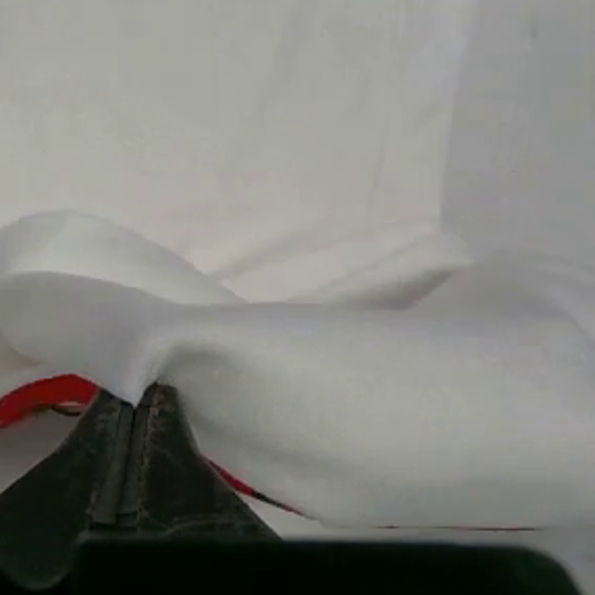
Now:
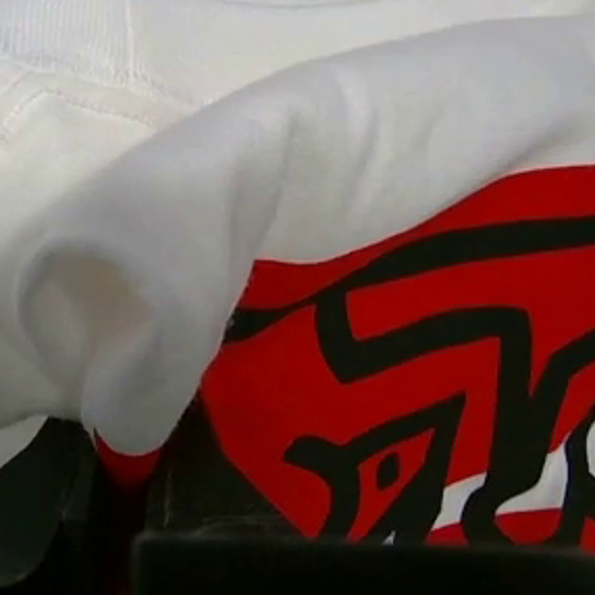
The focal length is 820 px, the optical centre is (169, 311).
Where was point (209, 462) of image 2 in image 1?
on the gripper
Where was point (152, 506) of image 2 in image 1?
on the gripper
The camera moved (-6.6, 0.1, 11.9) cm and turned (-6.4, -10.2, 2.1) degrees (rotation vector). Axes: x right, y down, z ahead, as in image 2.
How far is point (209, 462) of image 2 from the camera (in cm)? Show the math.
Same point in image 1: it moves with the camera, so can't triangulate
Estimated depth: about 10.2 cm
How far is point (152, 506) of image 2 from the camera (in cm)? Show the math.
Same point in image 1: it moves with the camera, so can't triangulate
Estimated depth: about 8.9 cm
